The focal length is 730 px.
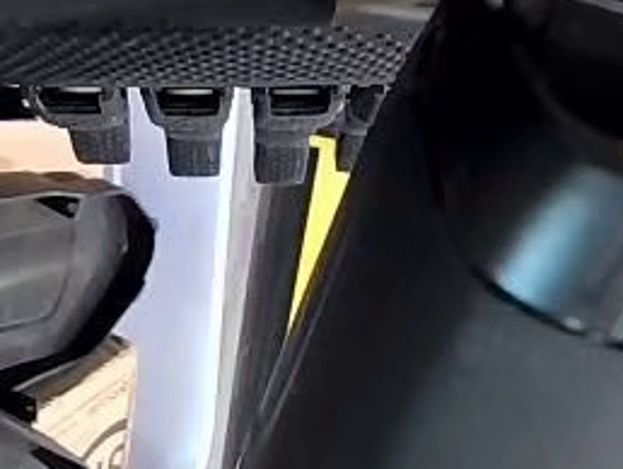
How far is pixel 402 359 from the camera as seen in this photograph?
6.4 centimetres

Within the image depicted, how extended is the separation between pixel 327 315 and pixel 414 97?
2.1 centimetres

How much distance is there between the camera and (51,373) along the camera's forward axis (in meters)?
0.468

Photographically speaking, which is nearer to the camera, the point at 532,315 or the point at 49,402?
the point at 532,315

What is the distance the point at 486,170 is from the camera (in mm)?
57

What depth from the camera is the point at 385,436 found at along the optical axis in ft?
0.218

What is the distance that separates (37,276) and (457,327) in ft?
1.329

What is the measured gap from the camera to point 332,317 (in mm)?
68

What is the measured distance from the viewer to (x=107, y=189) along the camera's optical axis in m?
0.462

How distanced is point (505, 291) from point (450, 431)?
0.015 m

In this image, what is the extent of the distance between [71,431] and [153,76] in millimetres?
429

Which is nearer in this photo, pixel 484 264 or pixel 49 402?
pixel 484 264

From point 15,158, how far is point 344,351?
0.369 metres

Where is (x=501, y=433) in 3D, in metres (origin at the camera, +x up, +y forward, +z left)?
(-0.017, 0.064, -0.016)

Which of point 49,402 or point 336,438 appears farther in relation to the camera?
point 49,402

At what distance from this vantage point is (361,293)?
65mm

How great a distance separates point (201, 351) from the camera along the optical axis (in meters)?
0.582

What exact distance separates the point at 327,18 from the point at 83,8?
0.84 inches

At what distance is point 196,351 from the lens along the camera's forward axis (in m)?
0.582

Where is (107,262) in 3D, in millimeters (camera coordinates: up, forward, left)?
(-20, 479, 137)

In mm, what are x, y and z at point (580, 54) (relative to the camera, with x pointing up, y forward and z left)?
(13, 56, -20)
